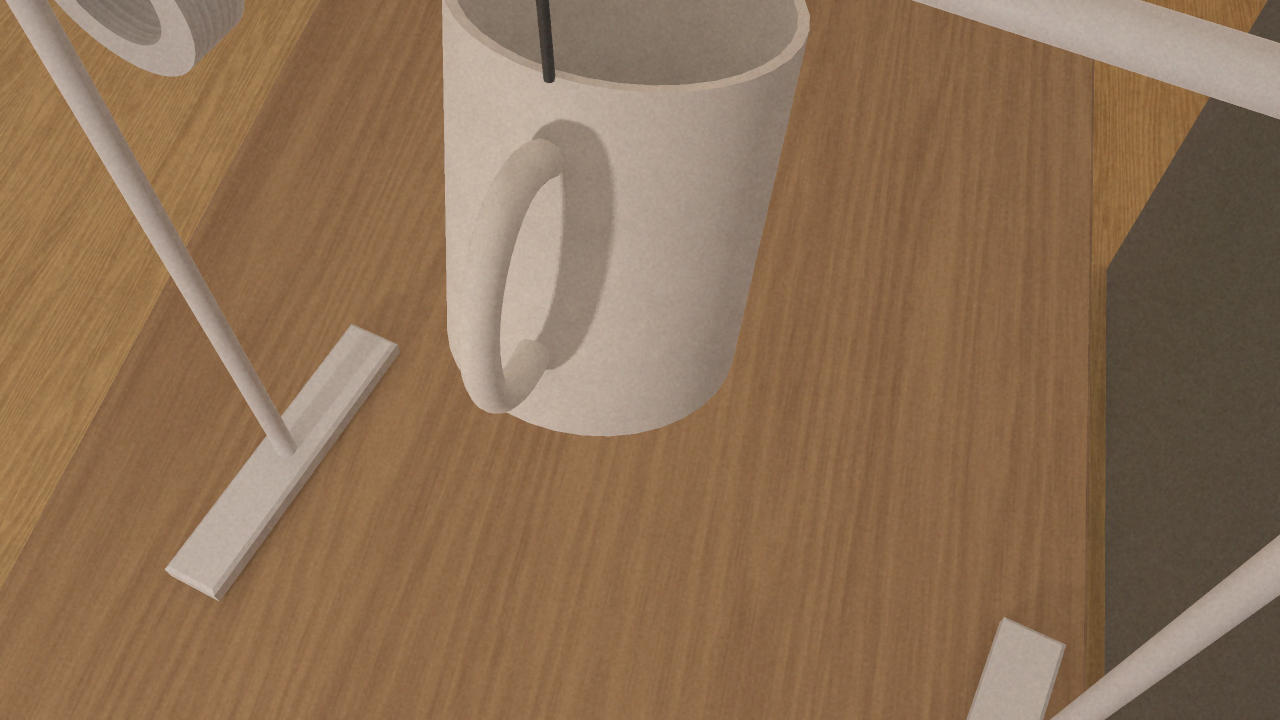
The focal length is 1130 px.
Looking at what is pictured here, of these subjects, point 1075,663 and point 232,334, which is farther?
point 1075,663

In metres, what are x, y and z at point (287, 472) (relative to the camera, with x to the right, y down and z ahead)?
(-0.179, 0.057, 0.572)

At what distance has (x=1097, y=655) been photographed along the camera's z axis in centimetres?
142.4

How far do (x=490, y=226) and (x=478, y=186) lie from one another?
0.136 feet

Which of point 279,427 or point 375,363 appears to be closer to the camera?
point 279,427

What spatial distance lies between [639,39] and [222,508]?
35.1cm

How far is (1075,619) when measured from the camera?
0.545 metres

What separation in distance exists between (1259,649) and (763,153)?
96.5cm

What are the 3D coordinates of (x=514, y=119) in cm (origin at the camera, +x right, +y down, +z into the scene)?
(-2.9, -5.6, 26.2)

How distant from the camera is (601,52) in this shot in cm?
33.9

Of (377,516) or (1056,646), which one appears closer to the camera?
(1056,646)

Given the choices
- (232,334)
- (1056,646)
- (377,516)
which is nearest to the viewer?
(232,334)

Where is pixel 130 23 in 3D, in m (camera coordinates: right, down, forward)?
(-0.130, -0.086, 0.287)

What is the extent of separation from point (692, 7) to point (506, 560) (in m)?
0.321

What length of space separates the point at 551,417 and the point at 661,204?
0.081 m

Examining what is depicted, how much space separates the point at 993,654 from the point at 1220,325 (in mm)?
890

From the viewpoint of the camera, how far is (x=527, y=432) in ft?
1.962

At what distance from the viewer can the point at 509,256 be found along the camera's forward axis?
0.251m

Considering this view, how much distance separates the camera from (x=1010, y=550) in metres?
0.564

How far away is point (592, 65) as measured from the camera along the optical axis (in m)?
0.342

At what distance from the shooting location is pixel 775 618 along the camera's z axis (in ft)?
1.788

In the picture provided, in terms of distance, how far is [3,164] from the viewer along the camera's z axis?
184.7 centimetres

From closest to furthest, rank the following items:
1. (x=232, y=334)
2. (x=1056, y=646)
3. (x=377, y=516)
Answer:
(x=232, y=334) → (x=1056, y=646) → (x=377, y=516)
